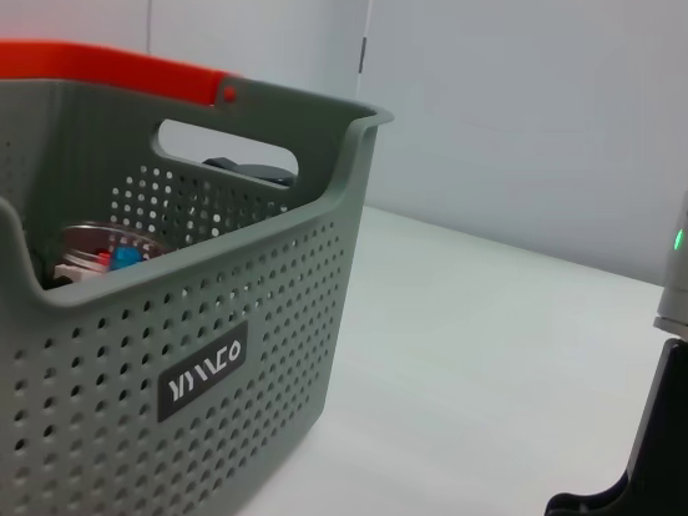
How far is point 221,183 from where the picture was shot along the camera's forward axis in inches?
19.63

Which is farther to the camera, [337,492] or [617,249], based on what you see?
[617,249]

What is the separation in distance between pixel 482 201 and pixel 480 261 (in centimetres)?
13.1

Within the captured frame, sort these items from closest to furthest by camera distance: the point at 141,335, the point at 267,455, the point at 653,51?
the point at 141,335, the point at 267,455, the point at 653,51

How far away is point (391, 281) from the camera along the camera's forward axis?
0.71 m

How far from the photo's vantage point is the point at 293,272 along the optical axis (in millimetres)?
353

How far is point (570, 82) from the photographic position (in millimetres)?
848

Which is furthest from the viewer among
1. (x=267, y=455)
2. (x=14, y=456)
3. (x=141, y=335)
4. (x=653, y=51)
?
(x=653, y=51)

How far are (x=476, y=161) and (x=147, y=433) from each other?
0.69m

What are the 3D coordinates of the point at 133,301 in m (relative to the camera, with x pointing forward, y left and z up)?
(0.251, 0.069, -0.014)

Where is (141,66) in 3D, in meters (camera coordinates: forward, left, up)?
(0.500, 0.133, 0.126)

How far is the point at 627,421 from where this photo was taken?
52.4 centimetres

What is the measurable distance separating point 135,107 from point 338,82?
42.6 centimetres

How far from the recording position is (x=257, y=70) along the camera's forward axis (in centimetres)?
74.0

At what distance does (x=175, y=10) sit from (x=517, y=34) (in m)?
0.41

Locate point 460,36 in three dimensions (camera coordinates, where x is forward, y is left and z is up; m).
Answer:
(0.877, -0.134, 0.254)

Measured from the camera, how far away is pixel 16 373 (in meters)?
0.22

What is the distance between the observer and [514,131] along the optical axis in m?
0.88

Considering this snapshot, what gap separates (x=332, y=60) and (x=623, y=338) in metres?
0.44

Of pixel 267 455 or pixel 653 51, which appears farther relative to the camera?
pixel 653 51

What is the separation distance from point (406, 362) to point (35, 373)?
365 millimetres

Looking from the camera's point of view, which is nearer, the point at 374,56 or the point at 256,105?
the point at 256,105

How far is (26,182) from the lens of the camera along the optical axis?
1.659 feet
